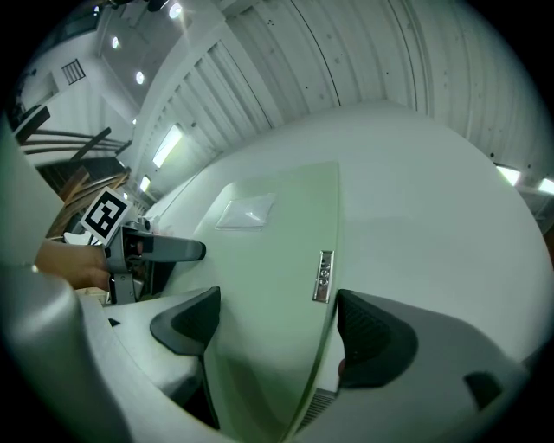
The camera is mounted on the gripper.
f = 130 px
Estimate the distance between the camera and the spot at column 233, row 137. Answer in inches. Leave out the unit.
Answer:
55.7
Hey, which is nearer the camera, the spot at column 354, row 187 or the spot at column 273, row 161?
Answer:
spot at column 354, row 187
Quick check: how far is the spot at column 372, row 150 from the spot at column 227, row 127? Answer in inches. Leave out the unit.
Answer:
64.4
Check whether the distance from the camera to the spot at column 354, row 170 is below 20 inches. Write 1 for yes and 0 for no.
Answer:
1
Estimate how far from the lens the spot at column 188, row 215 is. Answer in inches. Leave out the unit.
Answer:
23.9
